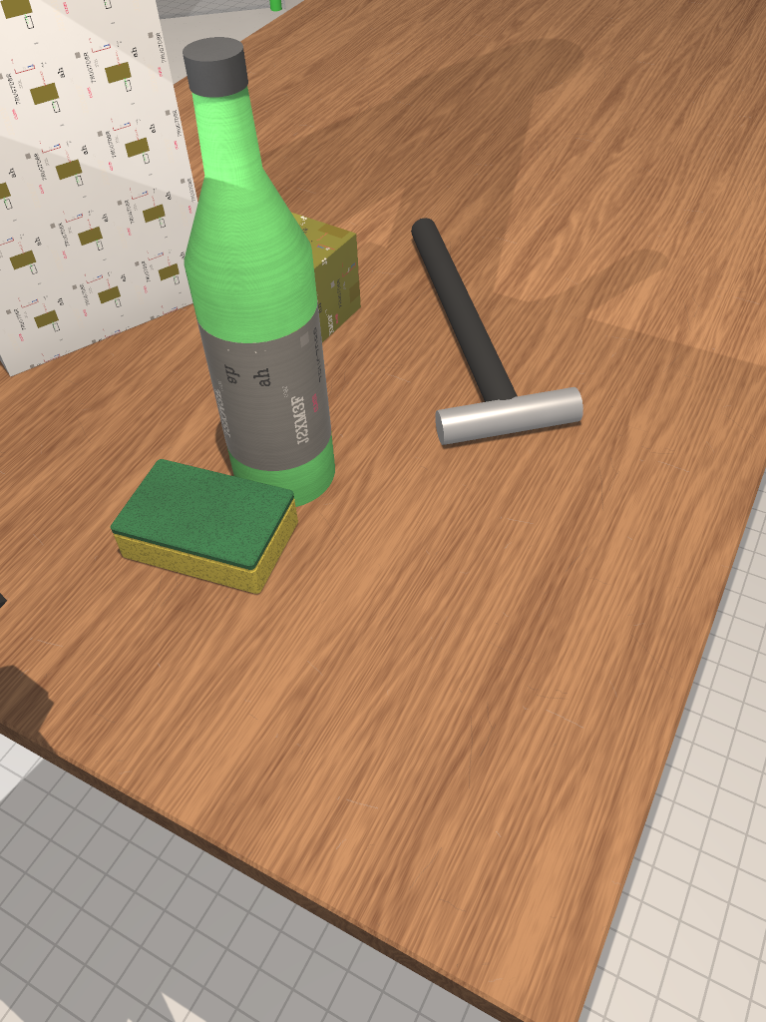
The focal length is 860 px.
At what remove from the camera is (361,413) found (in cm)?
69.1

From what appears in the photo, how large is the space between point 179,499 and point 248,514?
0.05 metres

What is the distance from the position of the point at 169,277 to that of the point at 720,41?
85.9 cm

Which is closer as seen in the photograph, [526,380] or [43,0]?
[43,0]

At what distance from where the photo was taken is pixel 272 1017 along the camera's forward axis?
1077mm

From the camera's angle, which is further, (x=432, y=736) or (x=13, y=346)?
(x=13, y=346)

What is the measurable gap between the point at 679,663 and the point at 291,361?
0.30 m

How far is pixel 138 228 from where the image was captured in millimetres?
719

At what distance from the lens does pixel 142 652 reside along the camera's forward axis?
0.55 metres

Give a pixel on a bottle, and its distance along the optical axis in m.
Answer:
[254,291], 0.487 m

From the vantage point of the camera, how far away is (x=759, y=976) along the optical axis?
1089mm

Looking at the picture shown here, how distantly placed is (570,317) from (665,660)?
351 millimetres

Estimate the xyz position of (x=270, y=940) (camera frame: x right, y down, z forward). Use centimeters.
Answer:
(-14.8, 56.7, 113.5)

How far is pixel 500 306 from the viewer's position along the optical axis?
778 millimetres

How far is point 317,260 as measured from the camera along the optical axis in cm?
70.1

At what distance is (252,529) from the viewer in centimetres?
57.1

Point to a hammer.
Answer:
(484, 362)

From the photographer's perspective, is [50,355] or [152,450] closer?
[152,450]

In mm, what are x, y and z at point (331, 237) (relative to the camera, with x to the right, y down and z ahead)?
(-43, -230, 724)
